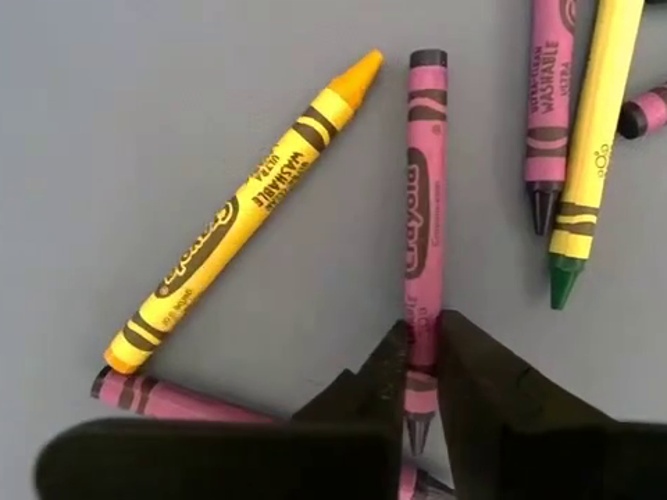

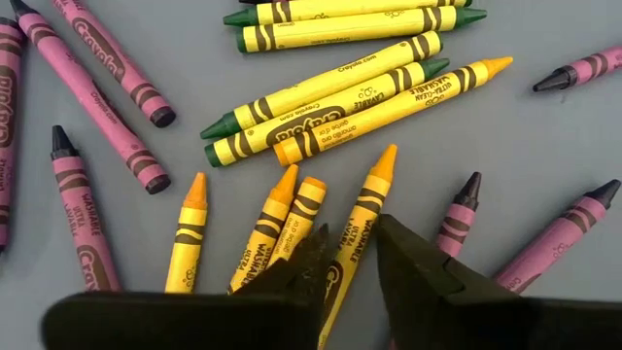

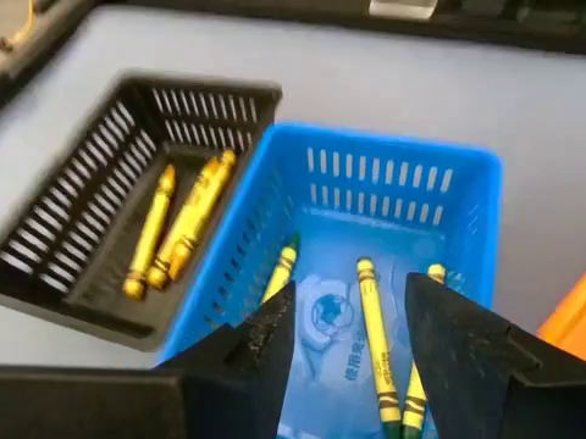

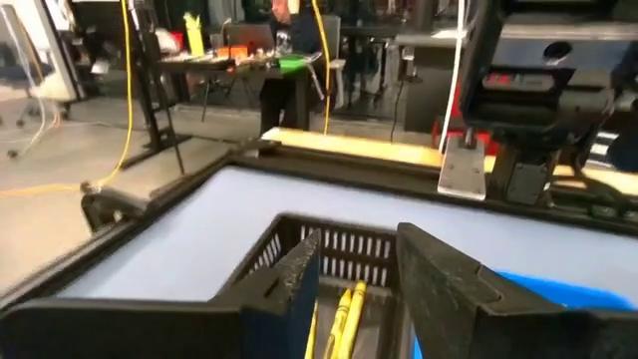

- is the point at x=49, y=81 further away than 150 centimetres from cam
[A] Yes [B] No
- A
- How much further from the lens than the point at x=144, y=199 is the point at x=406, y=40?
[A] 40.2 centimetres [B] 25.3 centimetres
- A
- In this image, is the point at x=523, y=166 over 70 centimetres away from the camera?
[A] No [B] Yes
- A
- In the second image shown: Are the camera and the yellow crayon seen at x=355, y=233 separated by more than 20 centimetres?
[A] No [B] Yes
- A
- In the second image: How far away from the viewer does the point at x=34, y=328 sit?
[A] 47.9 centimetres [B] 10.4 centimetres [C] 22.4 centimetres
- B
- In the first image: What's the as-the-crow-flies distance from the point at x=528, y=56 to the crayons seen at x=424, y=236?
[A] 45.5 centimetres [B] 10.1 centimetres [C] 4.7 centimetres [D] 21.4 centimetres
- C
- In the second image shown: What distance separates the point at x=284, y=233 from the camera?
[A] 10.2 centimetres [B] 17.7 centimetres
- A
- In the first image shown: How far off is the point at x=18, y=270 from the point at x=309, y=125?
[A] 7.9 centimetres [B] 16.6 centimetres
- A
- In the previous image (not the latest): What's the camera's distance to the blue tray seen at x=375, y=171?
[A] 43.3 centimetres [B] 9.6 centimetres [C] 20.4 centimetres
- C
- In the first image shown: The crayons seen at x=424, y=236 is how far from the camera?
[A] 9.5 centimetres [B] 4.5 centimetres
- A
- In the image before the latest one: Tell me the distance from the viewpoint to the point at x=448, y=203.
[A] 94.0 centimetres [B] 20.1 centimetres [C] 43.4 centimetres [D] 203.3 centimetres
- B
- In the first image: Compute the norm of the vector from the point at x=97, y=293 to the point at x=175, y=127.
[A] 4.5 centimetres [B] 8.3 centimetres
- A
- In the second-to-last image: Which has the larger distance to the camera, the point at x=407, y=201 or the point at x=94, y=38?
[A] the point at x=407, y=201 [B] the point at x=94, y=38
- B
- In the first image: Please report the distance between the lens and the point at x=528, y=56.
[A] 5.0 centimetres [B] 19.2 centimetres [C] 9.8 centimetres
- C
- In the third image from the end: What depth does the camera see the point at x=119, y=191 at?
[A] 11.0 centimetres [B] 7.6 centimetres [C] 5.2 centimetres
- A
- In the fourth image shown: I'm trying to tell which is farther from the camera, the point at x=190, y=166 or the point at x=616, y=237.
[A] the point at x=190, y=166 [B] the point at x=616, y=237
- A
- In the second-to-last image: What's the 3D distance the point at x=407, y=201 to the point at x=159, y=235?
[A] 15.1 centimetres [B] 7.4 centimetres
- A
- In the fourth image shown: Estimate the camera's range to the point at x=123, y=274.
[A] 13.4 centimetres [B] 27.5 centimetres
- B
